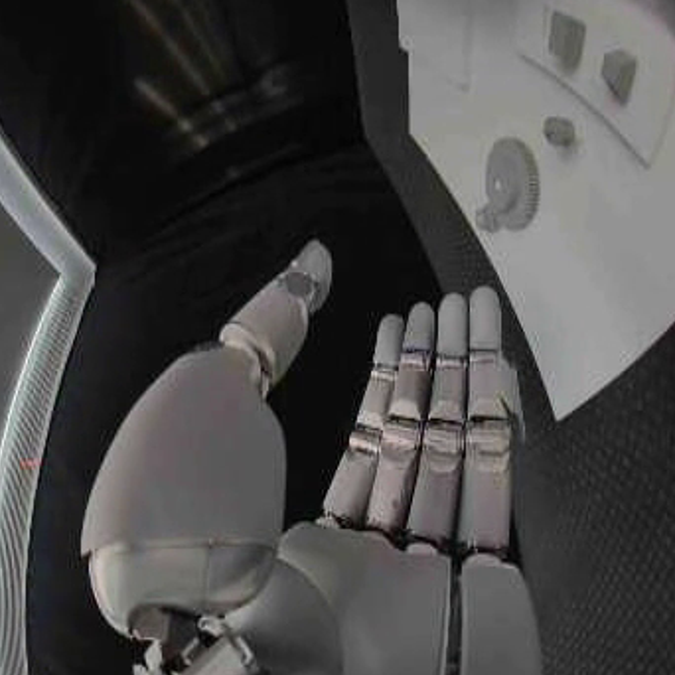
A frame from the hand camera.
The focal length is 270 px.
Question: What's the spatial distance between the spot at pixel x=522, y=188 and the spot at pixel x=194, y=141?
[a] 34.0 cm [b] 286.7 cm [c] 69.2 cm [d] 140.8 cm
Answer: [d] 140.8 cm

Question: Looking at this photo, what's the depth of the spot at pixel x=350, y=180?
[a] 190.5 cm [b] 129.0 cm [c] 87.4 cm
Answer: [b] 129.0 cm

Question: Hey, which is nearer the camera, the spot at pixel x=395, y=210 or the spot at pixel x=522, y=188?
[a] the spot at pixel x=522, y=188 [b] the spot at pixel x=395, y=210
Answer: [a] the spot at pixel x=522, y=188

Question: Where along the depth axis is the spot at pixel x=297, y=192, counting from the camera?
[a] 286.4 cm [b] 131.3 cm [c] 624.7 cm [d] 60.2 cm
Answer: [b] 131.3 cm

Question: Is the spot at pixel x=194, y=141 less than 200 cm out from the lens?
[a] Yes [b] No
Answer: [a] Yes

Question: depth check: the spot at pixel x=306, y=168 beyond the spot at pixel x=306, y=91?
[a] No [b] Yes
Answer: [b] Yes

